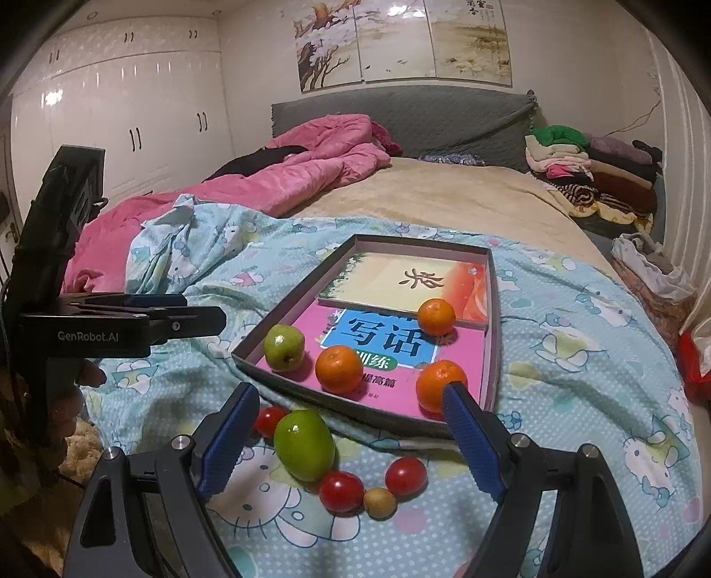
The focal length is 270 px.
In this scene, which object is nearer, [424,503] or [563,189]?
[424,503]

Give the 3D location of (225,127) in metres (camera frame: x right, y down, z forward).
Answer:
(-1.343, -1.941, 2.169)

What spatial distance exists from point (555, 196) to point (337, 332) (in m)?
1.462

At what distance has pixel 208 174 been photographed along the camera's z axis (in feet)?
7.182

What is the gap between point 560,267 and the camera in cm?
36.1

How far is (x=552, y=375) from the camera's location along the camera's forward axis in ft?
0.648

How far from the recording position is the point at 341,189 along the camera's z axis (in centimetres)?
89.2

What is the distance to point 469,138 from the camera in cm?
150.1

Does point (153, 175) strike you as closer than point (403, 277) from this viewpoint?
No

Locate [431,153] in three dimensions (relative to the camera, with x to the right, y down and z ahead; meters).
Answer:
(0.566, -1.138, 1.666)

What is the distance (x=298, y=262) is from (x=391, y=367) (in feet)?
0.831

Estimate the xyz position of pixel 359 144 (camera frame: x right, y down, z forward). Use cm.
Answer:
(3.8, -100.8, 142.5)

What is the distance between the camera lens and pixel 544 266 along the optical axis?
0.369 metres

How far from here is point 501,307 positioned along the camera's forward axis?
302mm

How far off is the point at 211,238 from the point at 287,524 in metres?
0.490

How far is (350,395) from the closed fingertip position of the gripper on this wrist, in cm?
10.0

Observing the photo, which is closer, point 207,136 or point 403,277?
point 403,277

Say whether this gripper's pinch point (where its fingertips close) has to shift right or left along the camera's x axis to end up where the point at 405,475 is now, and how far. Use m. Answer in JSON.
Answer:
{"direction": "right", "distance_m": 0.033}

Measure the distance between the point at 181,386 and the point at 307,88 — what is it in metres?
2.610

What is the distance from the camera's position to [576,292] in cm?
30.6

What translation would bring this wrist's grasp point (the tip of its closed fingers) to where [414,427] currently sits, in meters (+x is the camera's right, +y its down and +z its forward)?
(0.042, 0.043, 0.045)

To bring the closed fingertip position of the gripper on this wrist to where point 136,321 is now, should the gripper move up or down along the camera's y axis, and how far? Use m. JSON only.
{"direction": "up", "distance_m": 0.032}

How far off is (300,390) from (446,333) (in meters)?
0.160

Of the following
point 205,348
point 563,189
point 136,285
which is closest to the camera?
point 205,348

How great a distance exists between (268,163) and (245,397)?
1509mm

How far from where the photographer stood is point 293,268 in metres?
0.408

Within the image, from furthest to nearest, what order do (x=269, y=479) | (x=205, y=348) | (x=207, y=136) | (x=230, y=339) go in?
1. (x=207, y=136)
2. (x=230, y=339)
3. (x=205, y=348)
4. (x=269, y=479)
